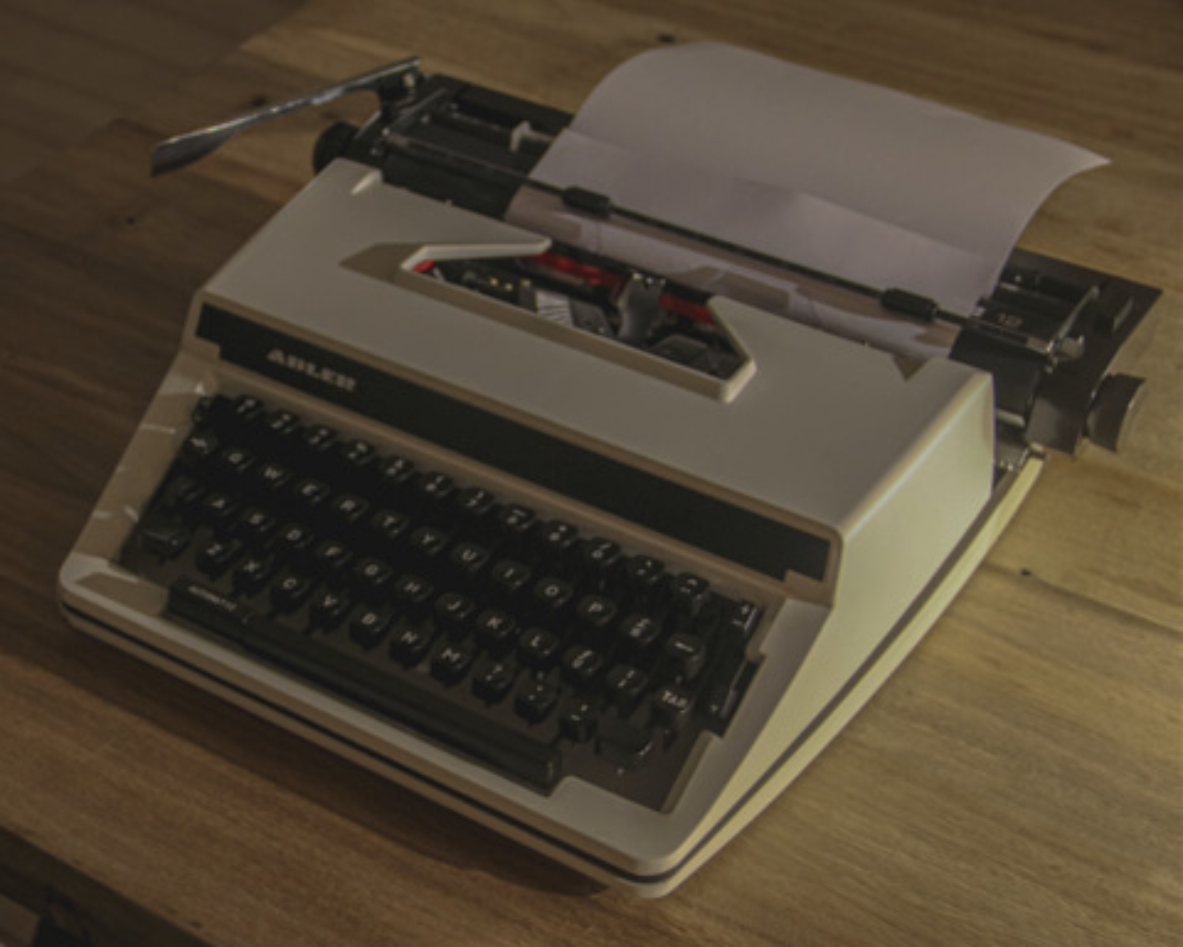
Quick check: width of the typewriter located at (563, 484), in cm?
39 centimetres

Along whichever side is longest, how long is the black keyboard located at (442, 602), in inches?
9 inches

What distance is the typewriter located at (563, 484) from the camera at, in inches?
37 inches

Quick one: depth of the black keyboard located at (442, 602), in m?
0.92 metres

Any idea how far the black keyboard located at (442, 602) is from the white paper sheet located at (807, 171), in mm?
260 millimetres

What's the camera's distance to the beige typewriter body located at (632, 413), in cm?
95 centimetres

